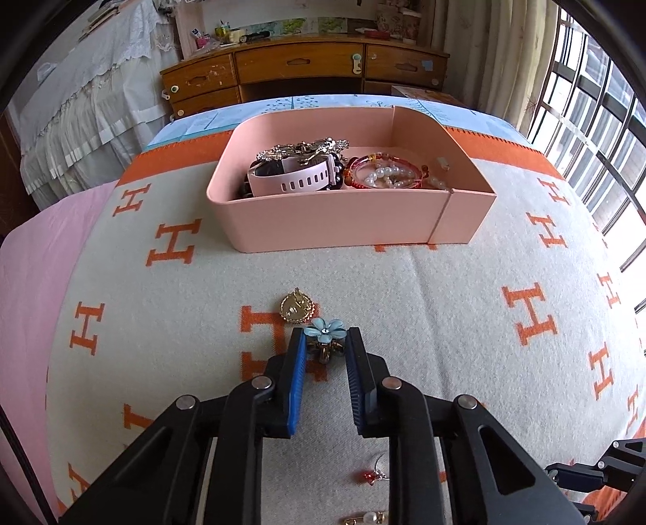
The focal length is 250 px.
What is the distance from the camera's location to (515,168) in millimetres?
224

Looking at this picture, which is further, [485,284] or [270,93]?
[270,93]

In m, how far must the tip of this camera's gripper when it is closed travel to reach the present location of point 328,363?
0.014

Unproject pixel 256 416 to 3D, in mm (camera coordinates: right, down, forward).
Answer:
(-20, 43, 65)

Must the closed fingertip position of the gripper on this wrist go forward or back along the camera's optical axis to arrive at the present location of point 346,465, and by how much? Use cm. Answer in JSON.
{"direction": "back", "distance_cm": 3.6}

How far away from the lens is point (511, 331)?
0.124 meters

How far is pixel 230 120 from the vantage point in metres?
0.292

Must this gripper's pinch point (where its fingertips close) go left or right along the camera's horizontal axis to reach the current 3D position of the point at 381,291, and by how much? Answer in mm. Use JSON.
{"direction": "right", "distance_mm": 36}

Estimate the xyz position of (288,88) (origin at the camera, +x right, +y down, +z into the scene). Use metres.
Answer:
(-0.140, -0.779, 0.826)

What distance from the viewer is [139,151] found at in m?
0.831

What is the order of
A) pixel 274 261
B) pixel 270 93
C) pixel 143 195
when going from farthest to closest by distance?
pixel 270 93 → pixel 143 195 → pixel 274 261

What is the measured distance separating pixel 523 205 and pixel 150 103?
4.319 ft

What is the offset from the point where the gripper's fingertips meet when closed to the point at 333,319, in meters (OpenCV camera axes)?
(0.007, -0.010, 0.005)

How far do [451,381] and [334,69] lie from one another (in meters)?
1.026

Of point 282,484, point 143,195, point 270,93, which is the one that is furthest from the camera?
point 270,93

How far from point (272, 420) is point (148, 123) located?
4.155ft

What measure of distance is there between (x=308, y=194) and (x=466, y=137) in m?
0.276

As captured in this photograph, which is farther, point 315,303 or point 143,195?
point 143,195

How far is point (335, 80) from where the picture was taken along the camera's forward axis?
77.5 cm

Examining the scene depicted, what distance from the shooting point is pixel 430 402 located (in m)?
0.072

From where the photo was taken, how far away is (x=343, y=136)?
0.702ft

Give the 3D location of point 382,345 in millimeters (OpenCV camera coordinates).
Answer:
(33, 39, 127)

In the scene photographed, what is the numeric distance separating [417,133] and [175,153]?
0.282 m

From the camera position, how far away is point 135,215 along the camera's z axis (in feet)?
0.633

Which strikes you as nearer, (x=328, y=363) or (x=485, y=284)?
(x=328, y=363)

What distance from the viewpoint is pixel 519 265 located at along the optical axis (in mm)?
150

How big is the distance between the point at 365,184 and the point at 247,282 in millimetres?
111
